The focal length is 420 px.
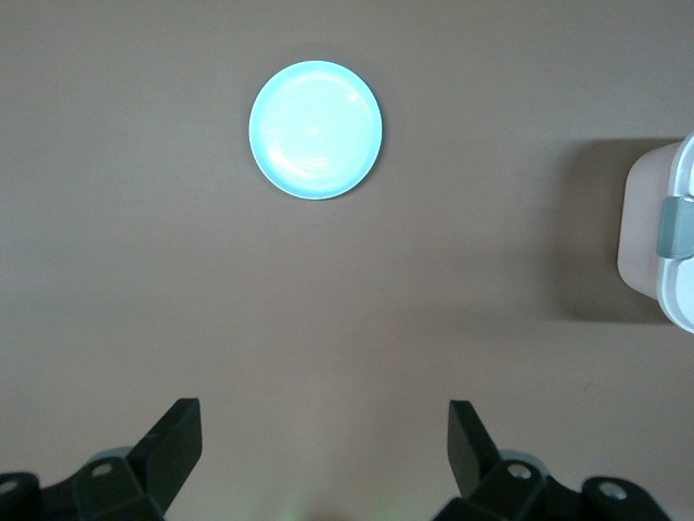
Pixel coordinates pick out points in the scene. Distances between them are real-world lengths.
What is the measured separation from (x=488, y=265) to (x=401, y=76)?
291 millimetres

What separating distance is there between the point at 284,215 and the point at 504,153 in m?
0.323

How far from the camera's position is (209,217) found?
0.624m

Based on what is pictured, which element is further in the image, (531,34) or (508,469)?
(531,34)

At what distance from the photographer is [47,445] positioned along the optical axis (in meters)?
0.704

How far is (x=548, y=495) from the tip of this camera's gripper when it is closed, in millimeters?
87

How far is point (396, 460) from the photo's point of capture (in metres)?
0.664

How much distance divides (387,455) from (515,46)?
62.5 centimetres

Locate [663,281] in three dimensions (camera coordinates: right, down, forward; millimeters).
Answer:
(338, 18, 450)

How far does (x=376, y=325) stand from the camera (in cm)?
63.2

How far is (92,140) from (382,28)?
450mm

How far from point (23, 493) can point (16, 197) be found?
2.353 feet

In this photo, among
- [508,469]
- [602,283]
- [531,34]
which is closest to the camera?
[508,469]

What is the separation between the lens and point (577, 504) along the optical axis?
10.0 cm

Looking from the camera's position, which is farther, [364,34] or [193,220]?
[193,220]

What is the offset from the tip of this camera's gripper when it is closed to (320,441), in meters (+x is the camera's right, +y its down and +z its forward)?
(-0.038, 0.218, 0.504)

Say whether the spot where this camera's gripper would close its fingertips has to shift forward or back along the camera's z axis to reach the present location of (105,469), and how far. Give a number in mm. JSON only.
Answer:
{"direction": "back", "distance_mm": 60}

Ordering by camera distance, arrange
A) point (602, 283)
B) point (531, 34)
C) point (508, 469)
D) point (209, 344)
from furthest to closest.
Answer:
point (209, 344), point (602, 283), point (531, 34), point (508, 469)

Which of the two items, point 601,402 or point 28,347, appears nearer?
point 601,402

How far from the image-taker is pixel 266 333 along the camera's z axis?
64.6 cm

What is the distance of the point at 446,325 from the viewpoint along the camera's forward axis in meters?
0.625

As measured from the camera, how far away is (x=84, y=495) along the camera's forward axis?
0.095 metres

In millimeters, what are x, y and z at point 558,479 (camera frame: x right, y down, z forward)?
(325, 334, 650)

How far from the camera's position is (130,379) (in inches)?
26.55

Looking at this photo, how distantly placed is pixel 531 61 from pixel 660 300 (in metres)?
0.343

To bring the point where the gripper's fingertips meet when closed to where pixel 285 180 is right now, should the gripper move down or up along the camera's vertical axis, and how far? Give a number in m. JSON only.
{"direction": "up", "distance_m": 0.182}

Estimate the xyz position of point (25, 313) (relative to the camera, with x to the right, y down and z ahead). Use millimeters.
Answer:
(-522, 77, 669)
